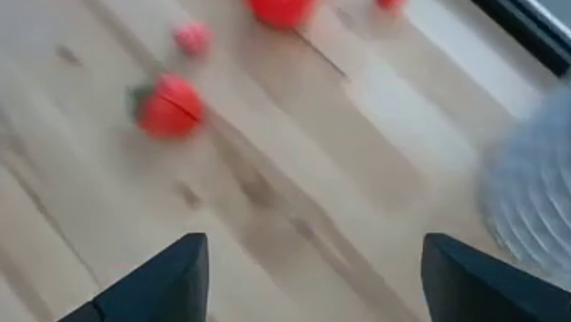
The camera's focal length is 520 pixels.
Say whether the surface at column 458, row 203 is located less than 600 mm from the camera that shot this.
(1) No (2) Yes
2
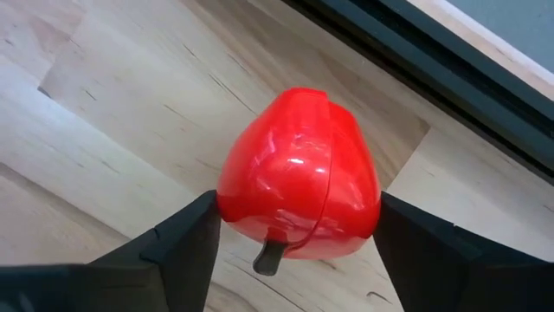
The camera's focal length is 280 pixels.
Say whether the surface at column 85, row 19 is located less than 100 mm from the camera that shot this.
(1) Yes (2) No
2
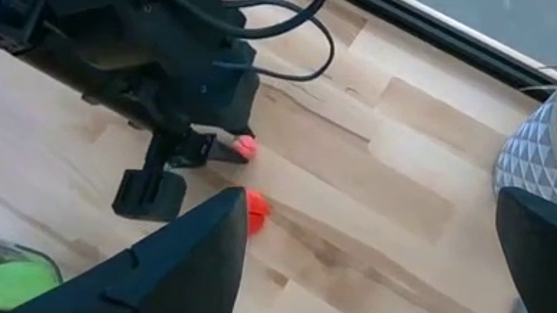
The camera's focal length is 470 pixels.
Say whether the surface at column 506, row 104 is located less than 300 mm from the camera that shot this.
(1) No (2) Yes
1
